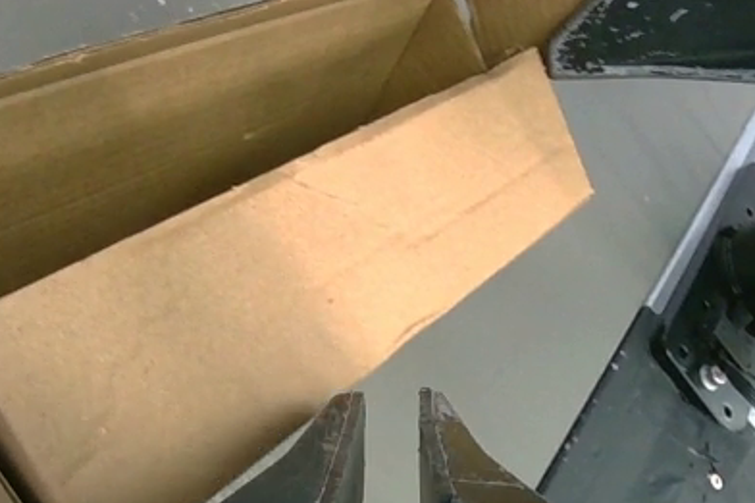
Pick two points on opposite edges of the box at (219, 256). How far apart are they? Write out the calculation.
Physical span: about 8.3 cm
Endpoints: (159, 32), (271, 447)
Span in pixels = sqrt((271 - 159)^2 + (447 - 32)^2) = 430 px
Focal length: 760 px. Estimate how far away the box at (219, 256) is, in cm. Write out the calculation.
Depth = focal length * physical span / span in pixels = 760 * 8.3 / 430 = 14.7 cm
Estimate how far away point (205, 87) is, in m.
0.173
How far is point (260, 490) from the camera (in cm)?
9.4
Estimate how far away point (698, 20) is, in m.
0.199
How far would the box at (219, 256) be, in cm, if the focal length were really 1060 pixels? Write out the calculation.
Depth = focal length * physical span / span in pixels = 1060 * 8.3 / 430 = 20.5 cm
